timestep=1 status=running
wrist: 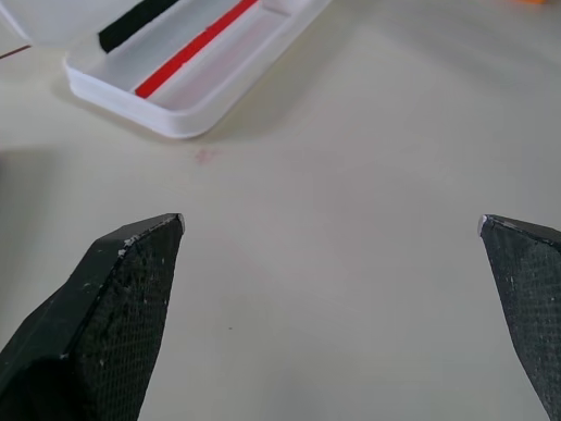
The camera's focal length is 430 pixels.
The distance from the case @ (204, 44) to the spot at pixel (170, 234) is 19.6cm.
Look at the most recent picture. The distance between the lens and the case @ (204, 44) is 25.7cm.
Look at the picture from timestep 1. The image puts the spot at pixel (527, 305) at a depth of 8.2cm.
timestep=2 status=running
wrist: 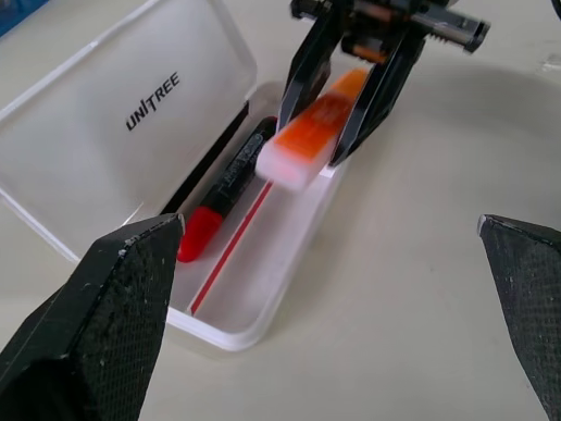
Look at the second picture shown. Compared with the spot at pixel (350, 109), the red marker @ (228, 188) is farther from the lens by 4.8cm.
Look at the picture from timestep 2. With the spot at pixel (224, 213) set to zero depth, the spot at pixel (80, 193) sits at -3.8cm.
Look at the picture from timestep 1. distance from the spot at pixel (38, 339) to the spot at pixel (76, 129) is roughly 18.7cm
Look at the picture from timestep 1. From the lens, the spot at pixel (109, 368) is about 6.5cm away.
